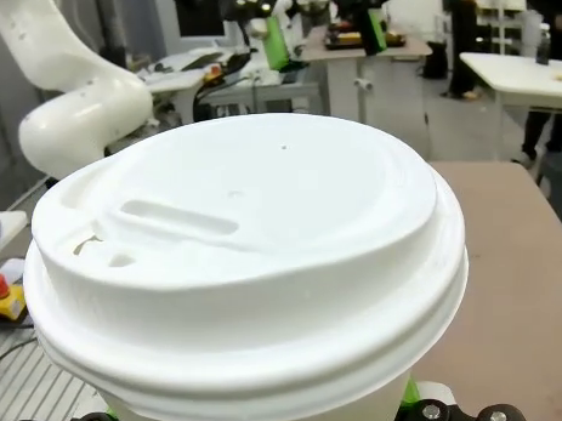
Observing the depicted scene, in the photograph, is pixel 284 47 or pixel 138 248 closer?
pixel 138 248

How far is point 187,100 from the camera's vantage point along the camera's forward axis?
2.254 m

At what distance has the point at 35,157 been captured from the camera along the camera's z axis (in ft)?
2.006

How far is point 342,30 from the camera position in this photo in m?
2.190

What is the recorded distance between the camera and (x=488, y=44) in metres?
4.397

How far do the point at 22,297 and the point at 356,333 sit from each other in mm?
915

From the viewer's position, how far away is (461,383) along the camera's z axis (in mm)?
401

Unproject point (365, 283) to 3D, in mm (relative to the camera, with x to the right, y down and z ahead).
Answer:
(13, 11, 64)

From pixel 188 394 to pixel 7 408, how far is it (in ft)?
2.463

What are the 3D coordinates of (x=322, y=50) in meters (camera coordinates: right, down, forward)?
(0.209, -0.776, 2.054)

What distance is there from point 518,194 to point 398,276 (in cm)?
75.9

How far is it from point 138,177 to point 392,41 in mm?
2109

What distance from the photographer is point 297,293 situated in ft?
0.199

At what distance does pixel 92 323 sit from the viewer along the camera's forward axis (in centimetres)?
6.5

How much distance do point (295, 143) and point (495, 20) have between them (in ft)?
17.343

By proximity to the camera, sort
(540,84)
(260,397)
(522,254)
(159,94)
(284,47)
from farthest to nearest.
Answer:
1. (159,94)
2. (540,84)
3. (522,254)
4. (284,47)
5. (260,397)

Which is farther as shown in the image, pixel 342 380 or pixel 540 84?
pixel 540 84

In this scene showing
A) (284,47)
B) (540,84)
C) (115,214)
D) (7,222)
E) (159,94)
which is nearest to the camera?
(115,214)

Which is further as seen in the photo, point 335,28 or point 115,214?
point 335,28

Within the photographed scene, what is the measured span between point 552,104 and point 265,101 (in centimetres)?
135.2

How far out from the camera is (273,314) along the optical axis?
6.1 centimetres

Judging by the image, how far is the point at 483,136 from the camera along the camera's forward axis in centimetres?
316.9

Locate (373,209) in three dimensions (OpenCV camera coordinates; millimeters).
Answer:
(16, 0, 74)
